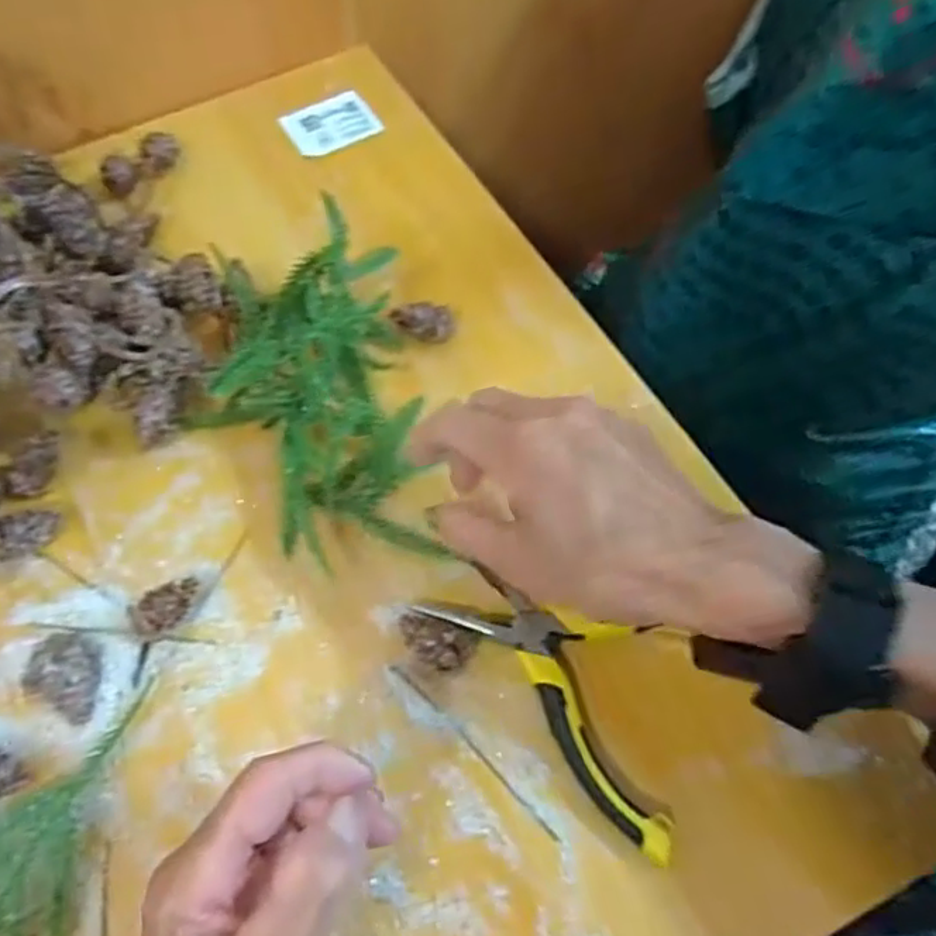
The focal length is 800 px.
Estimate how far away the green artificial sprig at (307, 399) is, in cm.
39.8
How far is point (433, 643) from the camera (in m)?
0.350
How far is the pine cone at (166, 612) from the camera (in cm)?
37.7
